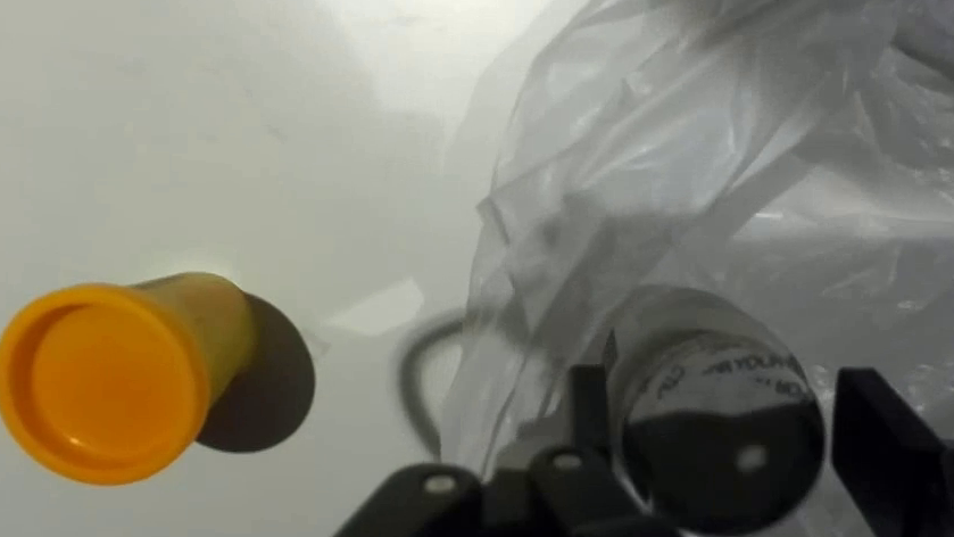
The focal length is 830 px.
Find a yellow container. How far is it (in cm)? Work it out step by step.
Position in the image: (122, 357)
Opposite edges: (116, 285), (138, 479)
Span in the image = √((138 - 116)² + (479 - 285)²) = 195 px
Real span ≈ 4.9 cm
Distance from the camera = focal length · real span / span in the image = 830 · 4.9 / 195 = 20.9 cm
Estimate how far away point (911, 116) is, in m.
0.23
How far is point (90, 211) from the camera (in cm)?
25.2
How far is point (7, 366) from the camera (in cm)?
20.2
